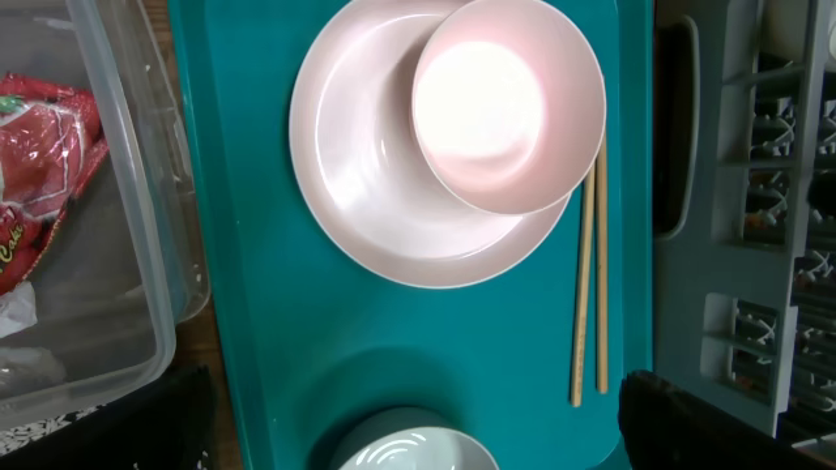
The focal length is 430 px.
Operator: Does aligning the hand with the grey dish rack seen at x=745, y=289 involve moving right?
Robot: Yes.
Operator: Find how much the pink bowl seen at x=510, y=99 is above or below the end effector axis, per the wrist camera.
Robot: 3.0 cm up.
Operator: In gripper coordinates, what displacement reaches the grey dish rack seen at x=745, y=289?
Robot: 21.3 cm right, then 7.9 cm down, then 16.1 cm forward.
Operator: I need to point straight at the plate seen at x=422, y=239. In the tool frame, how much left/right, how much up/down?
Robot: 0.3 cm right, then 5.1 cm down.
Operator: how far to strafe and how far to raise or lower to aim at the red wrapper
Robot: 17.8 cm left, then 2.2 cm up.
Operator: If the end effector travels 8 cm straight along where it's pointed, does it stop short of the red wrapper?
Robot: Yes.
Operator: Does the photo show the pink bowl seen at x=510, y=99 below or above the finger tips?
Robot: Above.
